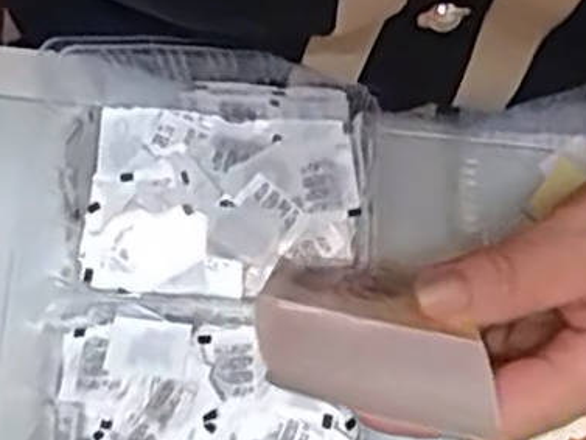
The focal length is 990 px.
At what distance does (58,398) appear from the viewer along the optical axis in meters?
0.399

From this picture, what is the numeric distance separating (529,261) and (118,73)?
0.684ft

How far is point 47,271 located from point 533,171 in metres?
0.215

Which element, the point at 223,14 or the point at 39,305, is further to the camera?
the point at 39,305

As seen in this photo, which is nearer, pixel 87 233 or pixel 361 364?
pixel 361 364

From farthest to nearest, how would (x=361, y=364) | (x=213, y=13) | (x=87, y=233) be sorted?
(x=87, y=233)
(x=213, y=13)
(x=361, y=364)

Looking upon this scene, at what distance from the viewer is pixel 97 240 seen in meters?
0.423

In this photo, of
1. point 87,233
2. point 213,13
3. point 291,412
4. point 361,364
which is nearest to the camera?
point 361,364

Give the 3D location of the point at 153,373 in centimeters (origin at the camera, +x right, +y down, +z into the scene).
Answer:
(-5.5, 6.1, 39.0)

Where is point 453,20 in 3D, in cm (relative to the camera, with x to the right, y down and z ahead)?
(5.1, -6.4, 31.7)

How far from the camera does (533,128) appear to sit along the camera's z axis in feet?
1.431

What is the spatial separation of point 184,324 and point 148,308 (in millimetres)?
16

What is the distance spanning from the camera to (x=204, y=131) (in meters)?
0.435

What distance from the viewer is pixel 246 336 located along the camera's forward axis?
402 mm

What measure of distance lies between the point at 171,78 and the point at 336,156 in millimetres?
78

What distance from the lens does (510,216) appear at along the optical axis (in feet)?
1.400

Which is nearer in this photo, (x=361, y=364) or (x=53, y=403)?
(x=361, y=364)

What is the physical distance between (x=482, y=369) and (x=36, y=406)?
0.198 meters

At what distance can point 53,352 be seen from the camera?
0.406m

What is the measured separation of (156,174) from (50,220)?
0.050 meters

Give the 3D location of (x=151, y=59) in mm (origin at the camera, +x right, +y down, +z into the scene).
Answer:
(-58, -66, 406)

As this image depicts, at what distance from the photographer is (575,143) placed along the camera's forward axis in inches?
16.98

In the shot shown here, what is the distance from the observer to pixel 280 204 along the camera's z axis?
1.390 feet
